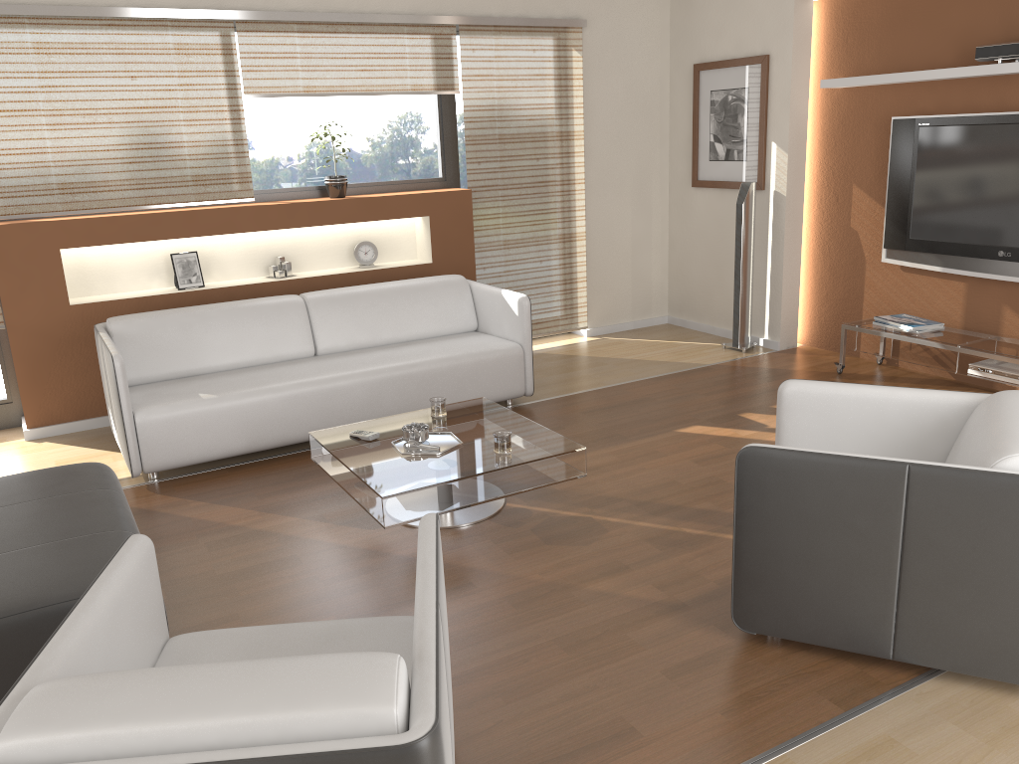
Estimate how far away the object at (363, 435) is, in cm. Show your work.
Edges: (349, 434), (379, 437)
Real span ≈ 13.3 cm
Span in pixels = √((379 − 349)² + (437 − 434)²) = 30 px
Focal length ≈ 880 px
Distance = focal length × real span ÷ span in pixels = 880 × 13.3 ÷ 30 = 390.1 cm
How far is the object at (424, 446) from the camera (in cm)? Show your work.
Edges: (403, 446), (440, 447)
Real span ≈ 15.2 cm
Span in pixels = √((440 − 403)² + (447 − 446)²) = 37 px
Distance = focal length × real span ÷ span in pixels = 880 × 15.2 ÷ 37 = 361.5 cm
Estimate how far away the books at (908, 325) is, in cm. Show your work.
Edges: (874, 317), (942, 331)
Real span ≈ 41.7 cm
Span in pixels = √((942 − 874)² + (331 − 317)²) = 69 px
Distance = focal length × real span ÷ span in pixels = 880 × 41.7 ÷ 69 = 531.8 cm
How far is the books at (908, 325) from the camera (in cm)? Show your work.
Edges: (873, 320), (944, 328)
Real span ≈ 42.7 cm
Span in pixels = √((944 − 873)² + (328 − 320)²) = 71 px
Distance = focal length × real span ÷ span in pixels = 880 × 42.7 ÷ 71 = 529.2 cm
